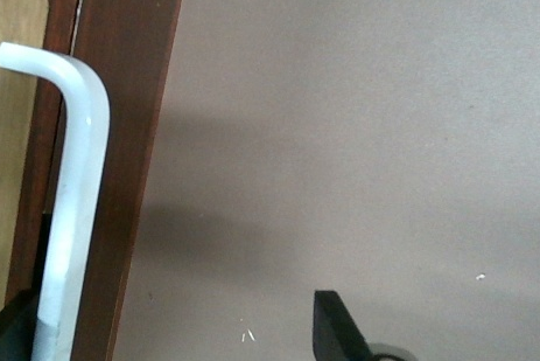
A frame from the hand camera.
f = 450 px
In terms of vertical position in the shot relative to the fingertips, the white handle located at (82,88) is further up.
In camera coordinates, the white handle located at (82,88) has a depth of 12.5 cm.
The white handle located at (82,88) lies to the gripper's left.
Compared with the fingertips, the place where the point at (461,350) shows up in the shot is lower.
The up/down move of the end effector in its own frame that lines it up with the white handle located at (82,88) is 8.1 cm up.
